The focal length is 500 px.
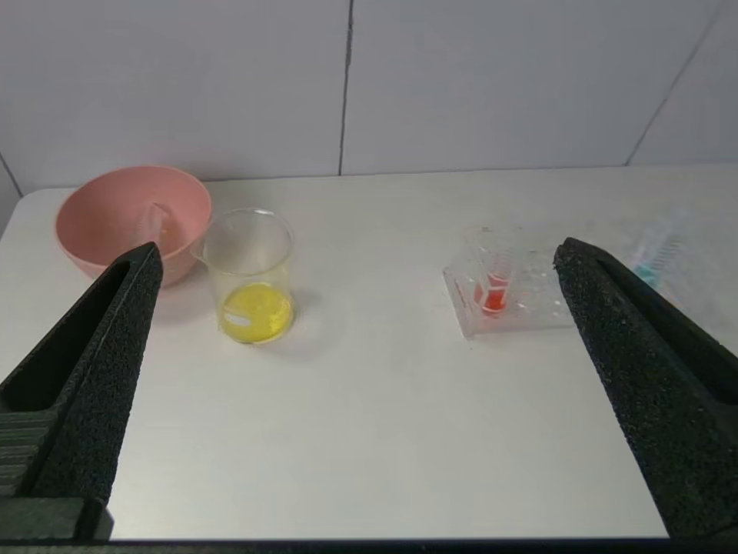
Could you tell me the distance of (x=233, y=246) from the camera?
46.4cm

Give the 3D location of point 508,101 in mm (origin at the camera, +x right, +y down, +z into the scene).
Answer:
(163, -207, 599)

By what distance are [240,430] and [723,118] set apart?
69.8 centimetres

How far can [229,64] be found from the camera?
505 mm

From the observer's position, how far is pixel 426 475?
0.414 meters

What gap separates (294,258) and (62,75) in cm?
30.7

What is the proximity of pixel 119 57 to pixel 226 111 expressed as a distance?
0.395 ft

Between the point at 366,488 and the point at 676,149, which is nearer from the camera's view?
the point at 366,488

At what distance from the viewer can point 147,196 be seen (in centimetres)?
52.4

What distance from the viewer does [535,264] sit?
22.72 inches

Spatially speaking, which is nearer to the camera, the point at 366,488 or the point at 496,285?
the point at 366,488

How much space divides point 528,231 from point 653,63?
23.1cm

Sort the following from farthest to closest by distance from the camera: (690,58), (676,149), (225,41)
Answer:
(676,149)
(690,58)
(225,41)

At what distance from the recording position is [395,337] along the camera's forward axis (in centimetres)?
50.0

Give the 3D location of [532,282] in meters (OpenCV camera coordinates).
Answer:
(0.176, 0.005, 0.557)

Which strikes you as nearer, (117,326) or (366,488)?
(117,326)

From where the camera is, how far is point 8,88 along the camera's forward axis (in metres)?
0.477

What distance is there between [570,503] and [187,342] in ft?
1.187

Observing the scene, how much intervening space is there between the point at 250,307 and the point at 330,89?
0.267 meters

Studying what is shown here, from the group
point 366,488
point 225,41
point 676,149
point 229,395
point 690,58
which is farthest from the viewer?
point 676,149

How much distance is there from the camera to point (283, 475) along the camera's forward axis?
399mm

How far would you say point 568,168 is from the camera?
2.302 ft

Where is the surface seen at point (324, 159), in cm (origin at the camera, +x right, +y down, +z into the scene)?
(-5.7, -14.8, 62.2)
